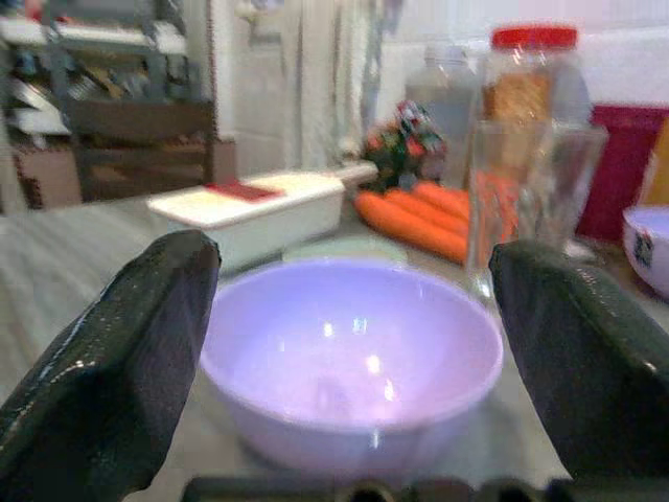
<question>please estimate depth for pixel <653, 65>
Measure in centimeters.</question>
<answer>50.4 centimeters.</answer>
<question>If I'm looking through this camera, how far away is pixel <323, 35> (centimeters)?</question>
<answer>85.7 centimeters.</answer>
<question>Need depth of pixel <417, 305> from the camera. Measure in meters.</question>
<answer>0.245 meters.</answer>
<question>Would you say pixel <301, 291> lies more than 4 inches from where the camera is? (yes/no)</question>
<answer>Yes.</answer>
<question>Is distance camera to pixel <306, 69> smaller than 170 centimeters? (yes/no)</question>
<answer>Yes.</answer>
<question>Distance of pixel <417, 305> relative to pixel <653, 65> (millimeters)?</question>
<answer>490 millimeters.</answer>
